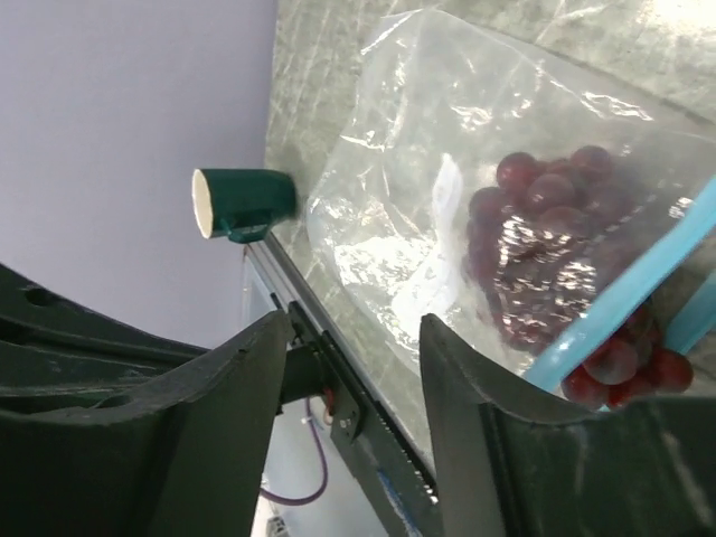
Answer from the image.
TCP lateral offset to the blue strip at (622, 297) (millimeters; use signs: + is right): 92
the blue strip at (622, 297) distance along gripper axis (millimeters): 6
